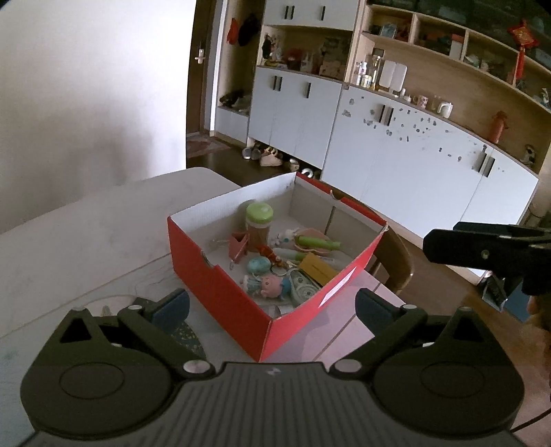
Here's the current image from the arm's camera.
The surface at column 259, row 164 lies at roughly 106.0 inches from the camera.
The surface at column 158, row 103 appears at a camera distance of 44.8 inches.
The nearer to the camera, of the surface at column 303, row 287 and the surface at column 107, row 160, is the surface at column 303, row 287.
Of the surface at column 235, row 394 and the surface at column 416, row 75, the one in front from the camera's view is the surface at column 235, row 394.
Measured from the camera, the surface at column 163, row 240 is 18.4 inches away.
